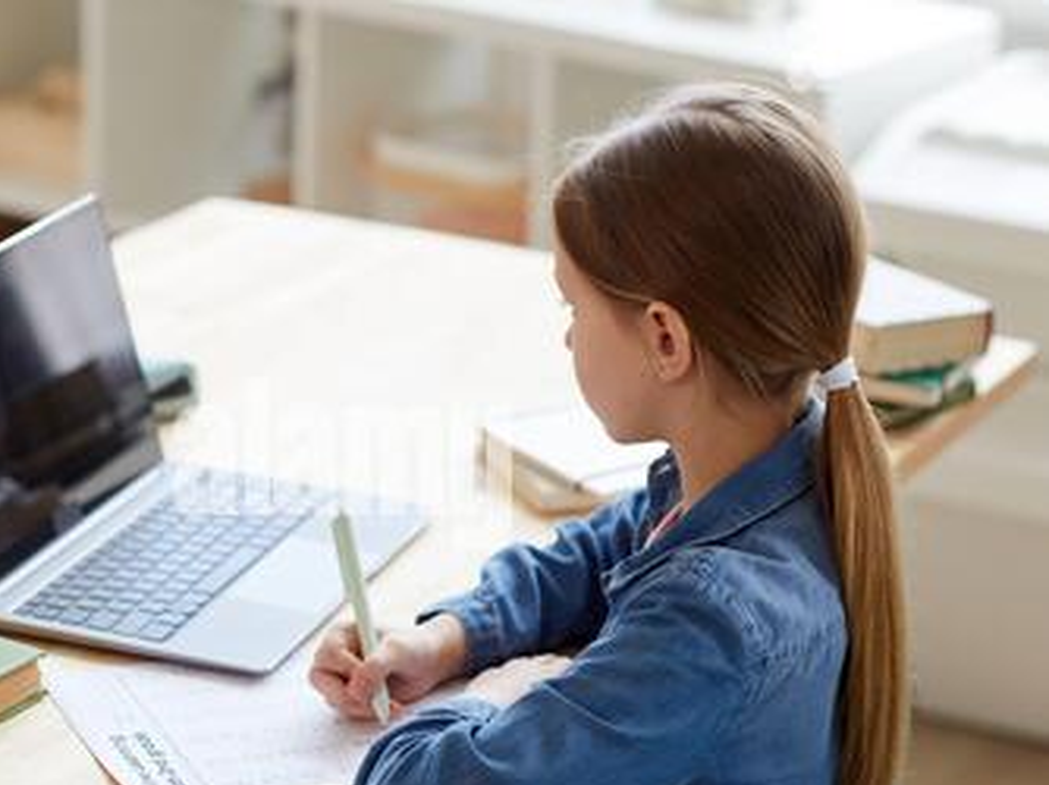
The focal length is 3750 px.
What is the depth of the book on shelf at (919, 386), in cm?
296.2
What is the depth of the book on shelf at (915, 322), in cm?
297.9
